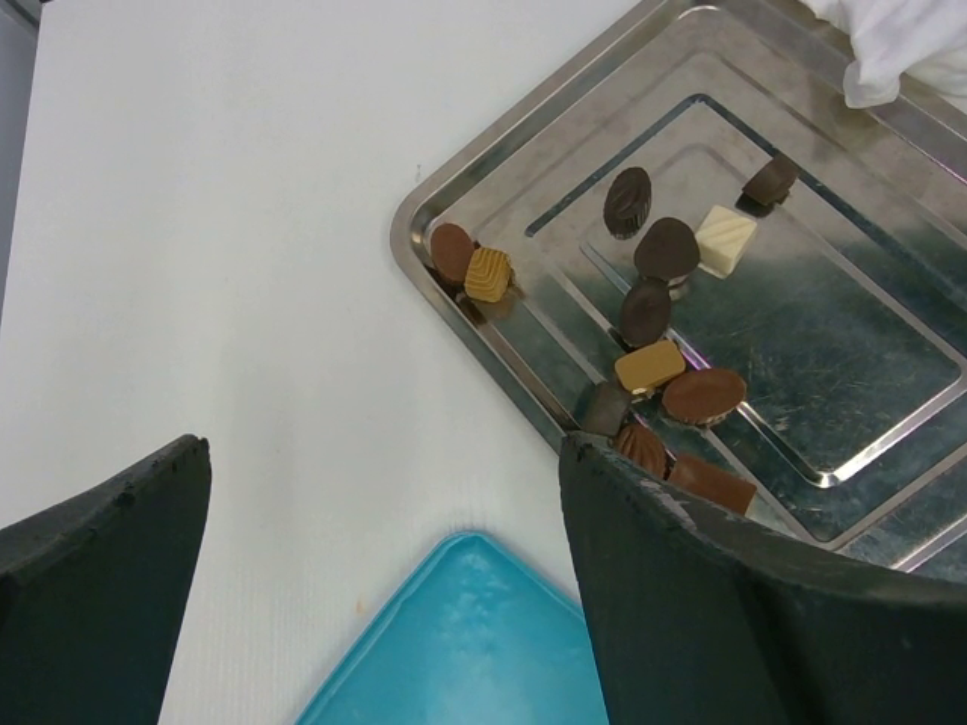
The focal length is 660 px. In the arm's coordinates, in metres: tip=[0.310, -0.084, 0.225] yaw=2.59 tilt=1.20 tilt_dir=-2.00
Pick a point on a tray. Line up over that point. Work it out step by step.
Tray: pixel (858, 317)
Spot straight below the gripper: (508, 511)
Offset right in the image ~ 0.176 m
Offset up in the image ~ 0.087 m
Image right, in the arm's axes = (cos(yaw), sin(yaw)) = (cos(2.59), sin(2.59)) = (-0.852, 0.524)
Image up, in the arm's axes = (-sin(yaw), cos(yaw)) = (-0.524, -0.852)
Move = offset right * image right + offset up * image up = 0.176 * (-0.852, 0.524) + 0.087 * (-0.524, -0.852) = (-0.196, 0.018) m
Goal = tip + move = (0.310, -0.084) + (-0.196, 0.018) = (0.114, -0.066) m
Distance to move = sqrt((-0.196)**2 + 0.018**2) = 0.197 m
Lined up to begin with (within 0.02 m)? 0.197 >= 0.02, so no
